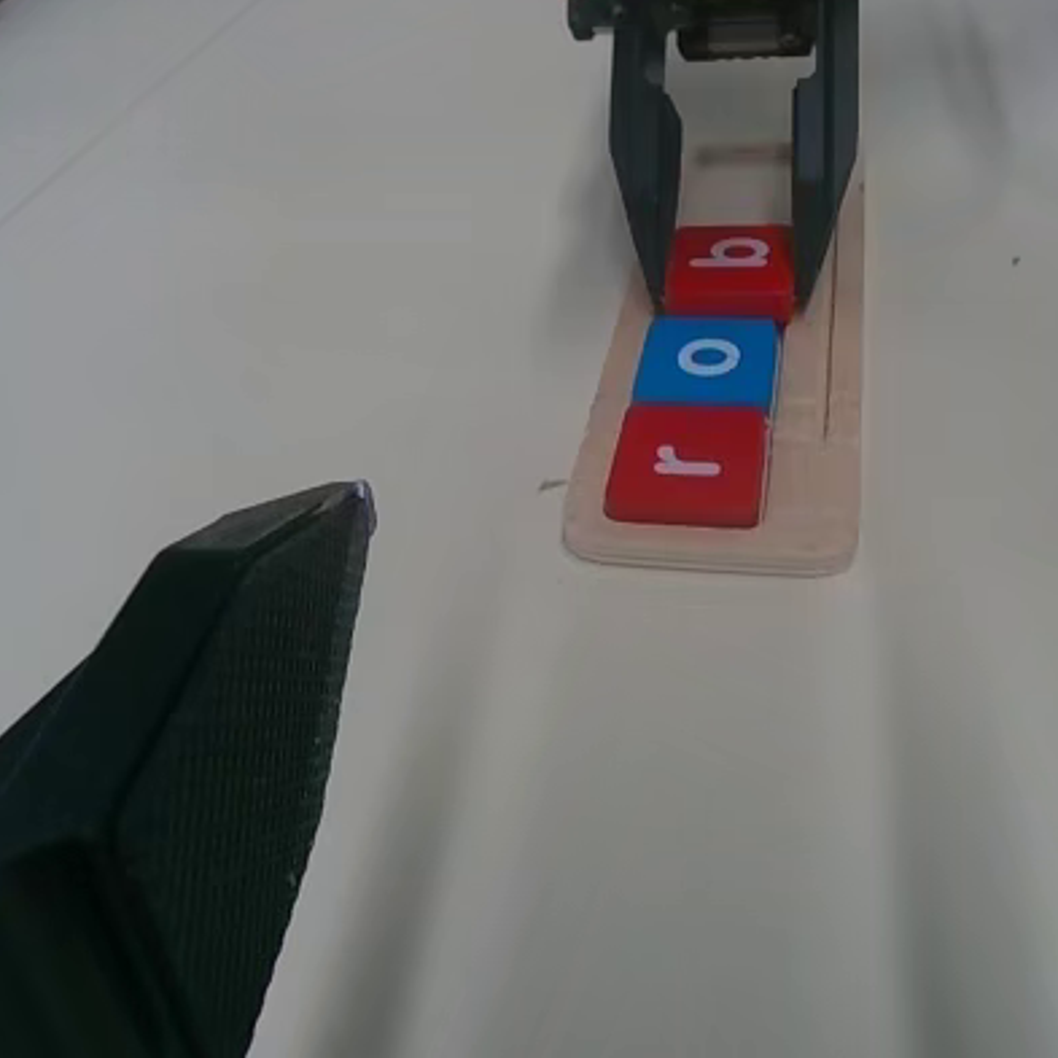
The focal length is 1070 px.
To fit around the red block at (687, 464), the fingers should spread 31 mm.
